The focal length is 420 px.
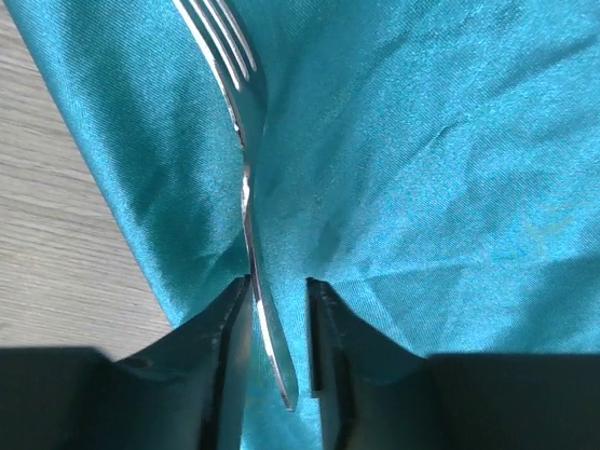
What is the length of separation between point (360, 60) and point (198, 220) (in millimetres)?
70

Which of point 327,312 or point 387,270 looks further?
point 387,270

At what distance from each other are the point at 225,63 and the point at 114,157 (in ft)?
0.144

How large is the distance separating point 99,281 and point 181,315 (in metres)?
0.035

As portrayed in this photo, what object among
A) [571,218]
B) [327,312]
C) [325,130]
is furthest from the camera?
[571,218]

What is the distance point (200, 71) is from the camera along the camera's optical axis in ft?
0.365

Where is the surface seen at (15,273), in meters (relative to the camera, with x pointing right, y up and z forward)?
(-0.110, -0.019, 0.159)

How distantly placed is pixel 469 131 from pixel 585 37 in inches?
1.39

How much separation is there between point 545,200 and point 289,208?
3.36 inches

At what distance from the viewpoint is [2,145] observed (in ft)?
0.422

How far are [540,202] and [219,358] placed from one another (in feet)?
0.394

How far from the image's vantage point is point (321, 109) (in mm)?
122

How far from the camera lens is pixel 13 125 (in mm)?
125

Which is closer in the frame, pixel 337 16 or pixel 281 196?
pixel 337 16

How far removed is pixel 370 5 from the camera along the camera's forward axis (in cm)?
10.8

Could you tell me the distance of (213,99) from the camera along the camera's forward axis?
116 mm

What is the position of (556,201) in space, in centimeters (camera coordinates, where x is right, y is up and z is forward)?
(8.6, 0.8, 14.3)

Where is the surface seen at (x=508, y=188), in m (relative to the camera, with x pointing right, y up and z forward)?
(0.068, 0.012, 0.140)

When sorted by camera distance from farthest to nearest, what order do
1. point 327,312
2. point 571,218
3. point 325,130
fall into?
point 571,218 > point 325,130 > point 327,312

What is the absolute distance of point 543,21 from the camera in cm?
11.1

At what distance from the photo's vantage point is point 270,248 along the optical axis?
0.148 metres

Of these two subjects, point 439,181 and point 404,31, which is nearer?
point 404,31

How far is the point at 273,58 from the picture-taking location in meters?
0.112
